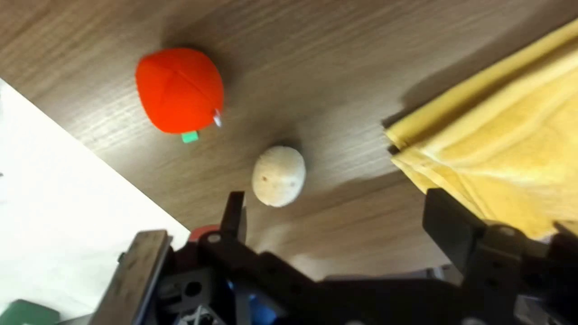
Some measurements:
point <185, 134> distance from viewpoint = 10 in
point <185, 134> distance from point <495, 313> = 9 in
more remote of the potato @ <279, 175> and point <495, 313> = The potato @ <279, 175>
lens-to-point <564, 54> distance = 8 in
